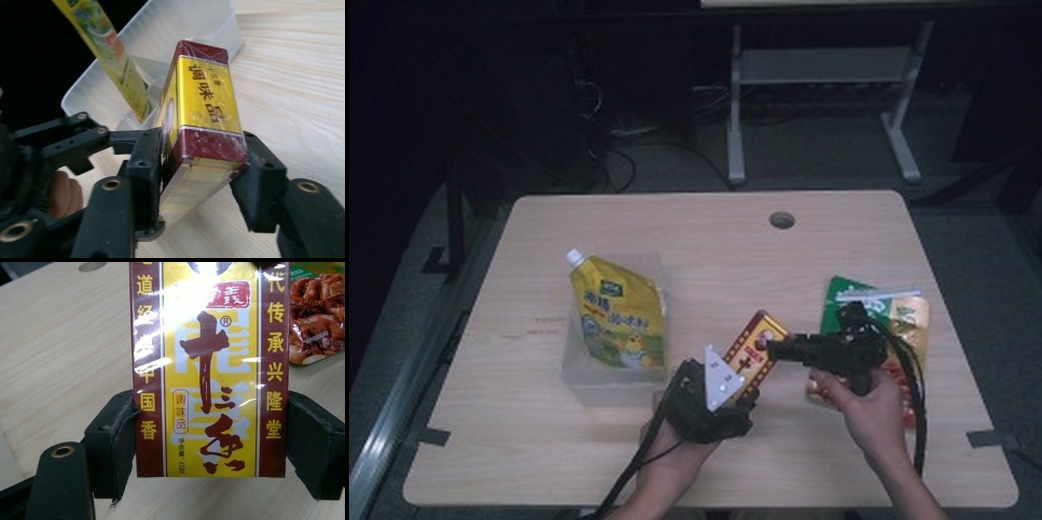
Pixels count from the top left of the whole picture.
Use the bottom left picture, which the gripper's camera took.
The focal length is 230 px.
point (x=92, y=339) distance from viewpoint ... 10.5 in
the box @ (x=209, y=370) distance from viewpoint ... 3.4 in
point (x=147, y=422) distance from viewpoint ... 3.6 in
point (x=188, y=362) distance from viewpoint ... 3.5 in
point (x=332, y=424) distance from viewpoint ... 2.6 in
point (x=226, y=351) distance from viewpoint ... 3.4 in
